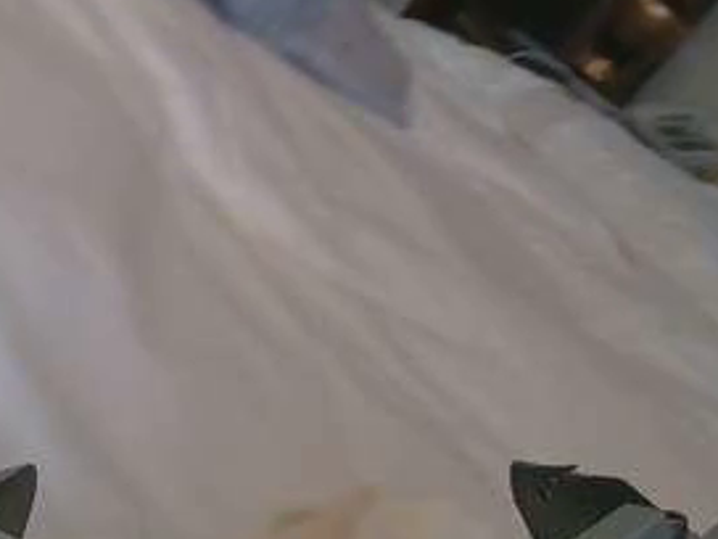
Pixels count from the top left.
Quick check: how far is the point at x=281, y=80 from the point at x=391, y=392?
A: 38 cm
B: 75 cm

A: 38 cm

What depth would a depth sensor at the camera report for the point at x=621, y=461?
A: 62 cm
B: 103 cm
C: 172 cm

A: 62 cm

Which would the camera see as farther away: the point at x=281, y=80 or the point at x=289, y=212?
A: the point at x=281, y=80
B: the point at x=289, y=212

A: the point at x=281, y=80

